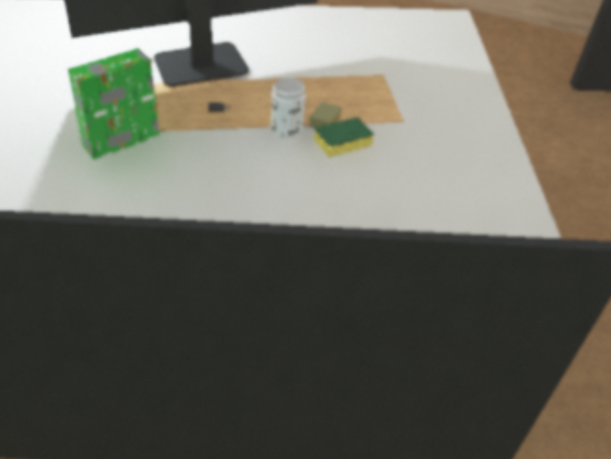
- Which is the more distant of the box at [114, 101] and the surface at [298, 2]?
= surface at [298, 2]
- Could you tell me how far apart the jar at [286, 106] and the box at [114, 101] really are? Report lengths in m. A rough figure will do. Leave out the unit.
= 0.4
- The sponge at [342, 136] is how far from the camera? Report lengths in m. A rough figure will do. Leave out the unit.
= 1.4
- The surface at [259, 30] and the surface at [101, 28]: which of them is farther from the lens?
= surface at [259, 30]
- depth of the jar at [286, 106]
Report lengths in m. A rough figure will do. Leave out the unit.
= 1.3
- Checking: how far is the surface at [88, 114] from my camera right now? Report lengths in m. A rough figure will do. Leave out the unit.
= 1.2
